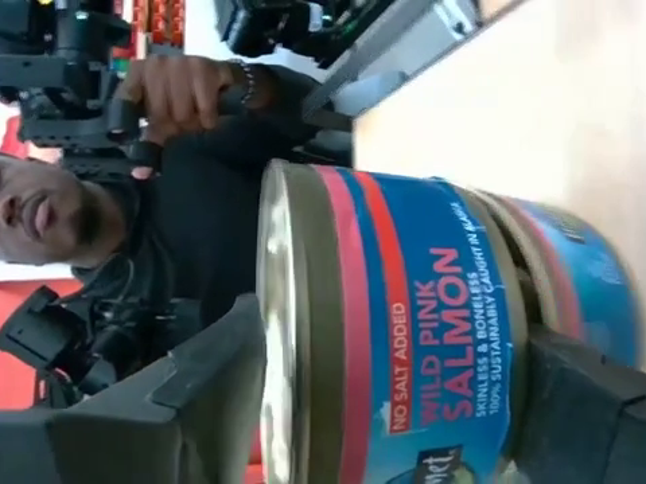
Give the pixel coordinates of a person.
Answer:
(58, 214)

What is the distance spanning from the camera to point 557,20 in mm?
137

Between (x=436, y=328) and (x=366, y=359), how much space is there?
14 millimetres

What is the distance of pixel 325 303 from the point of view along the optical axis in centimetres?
7.6

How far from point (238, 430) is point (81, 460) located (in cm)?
5.1

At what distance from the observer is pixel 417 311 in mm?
78

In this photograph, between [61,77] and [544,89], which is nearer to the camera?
[544,89]

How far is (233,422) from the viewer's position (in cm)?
8.3

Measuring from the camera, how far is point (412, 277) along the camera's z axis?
0.261ft

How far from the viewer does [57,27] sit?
16.27 inches

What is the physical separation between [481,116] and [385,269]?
0.11 m

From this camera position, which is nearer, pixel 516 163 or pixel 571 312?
pixel 571 312

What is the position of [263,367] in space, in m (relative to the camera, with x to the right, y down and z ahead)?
(-0.014, 0.029, 0.102)

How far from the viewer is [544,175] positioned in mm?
141

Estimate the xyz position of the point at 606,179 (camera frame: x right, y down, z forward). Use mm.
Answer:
(80, -18, 121)

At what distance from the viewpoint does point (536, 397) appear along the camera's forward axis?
3.14 inches

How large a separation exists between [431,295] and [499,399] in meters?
0.02

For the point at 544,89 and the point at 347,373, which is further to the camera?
the point at 544,89
